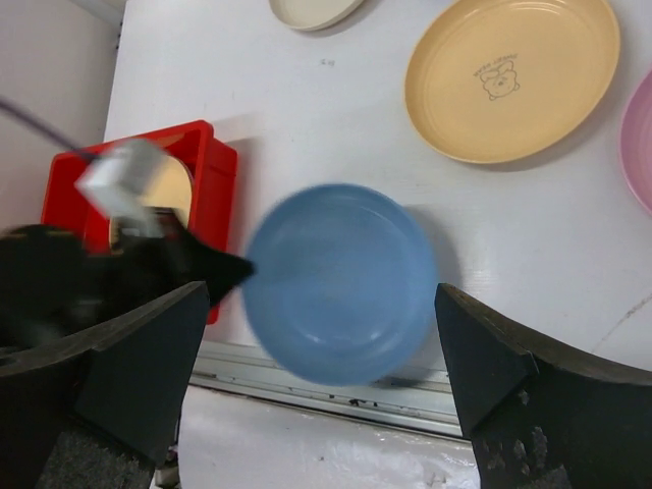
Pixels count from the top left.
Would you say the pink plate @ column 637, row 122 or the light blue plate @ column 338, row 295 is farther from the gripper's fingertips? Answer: the pink plate
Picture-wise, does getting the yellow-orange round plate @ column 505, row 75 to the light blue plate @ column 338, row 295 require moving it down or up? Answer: down
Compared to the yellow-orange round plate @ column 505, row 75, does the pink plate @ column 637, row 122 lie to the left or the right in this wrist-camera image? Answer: right
